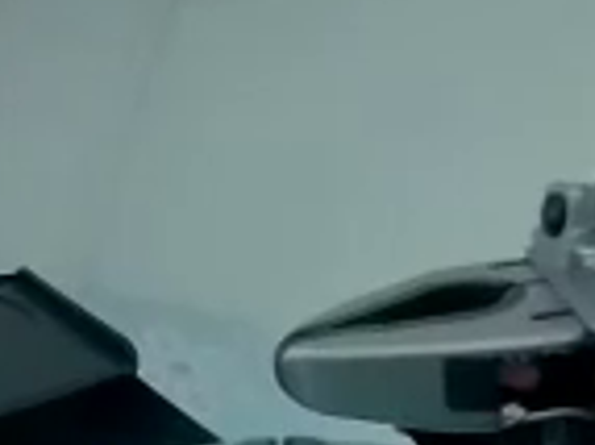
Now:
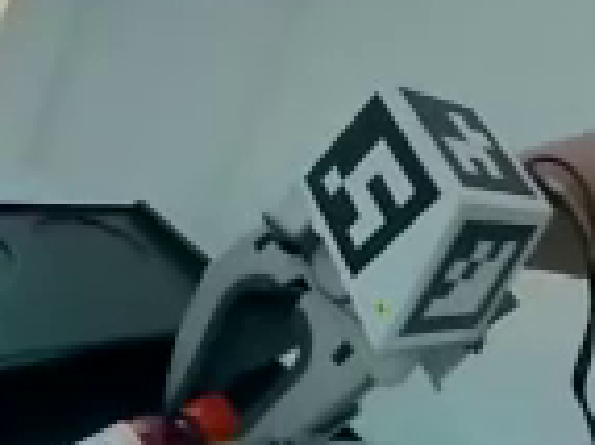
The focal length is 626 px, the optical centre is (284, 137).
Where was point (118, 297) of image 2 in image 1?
[19, 362]
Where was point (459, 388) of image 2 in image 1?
hidden
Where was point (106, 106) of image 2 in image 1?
out of view
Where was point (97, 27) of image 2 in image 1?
out of view
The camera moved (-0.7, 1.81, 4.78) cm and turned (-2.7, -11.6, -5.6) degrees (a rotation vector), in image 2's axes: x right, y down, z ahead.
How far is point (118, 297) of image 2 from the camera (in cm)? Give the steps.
Same point in image 1: (19, 362)
Lens distortion: too large to triangulate
Depth: about 36.5 cm
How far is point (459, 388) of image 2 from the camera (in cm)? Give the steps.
Same point in image 1: hidden, so can't triangulate
Depth: about 57.2 cm
